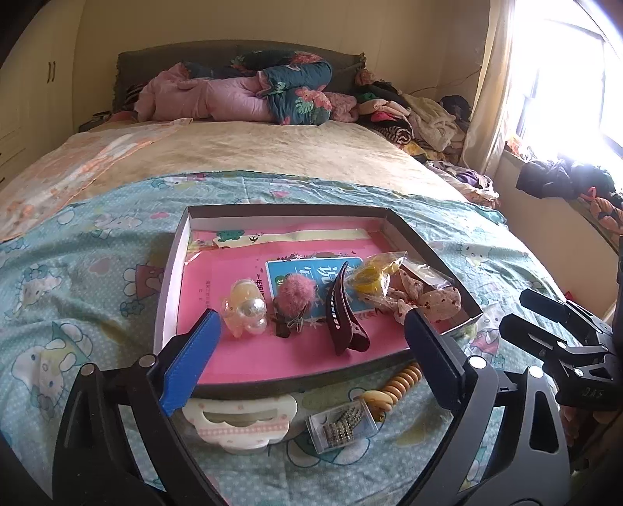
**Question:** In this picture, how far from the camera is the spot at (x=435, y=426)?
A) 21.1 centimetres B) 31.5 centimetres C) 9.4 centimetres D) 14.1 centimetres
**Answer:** D

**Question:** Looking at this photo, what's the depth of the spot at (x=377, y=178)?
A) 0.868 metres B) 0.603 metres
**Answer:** B

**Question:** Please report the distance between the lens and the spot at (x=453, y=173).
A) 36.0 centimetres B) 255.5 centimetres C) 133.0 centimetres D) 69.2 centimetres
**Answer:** C

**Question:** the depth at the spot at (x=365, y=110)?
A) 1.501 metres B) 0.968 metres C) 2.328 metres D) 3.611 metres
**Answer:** A

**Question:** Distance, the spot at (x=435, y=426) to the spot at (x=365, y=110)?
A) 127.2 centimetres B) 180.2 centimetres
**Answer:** B

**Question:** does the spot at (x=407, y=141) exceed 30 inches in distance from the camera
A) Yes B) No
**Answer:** A

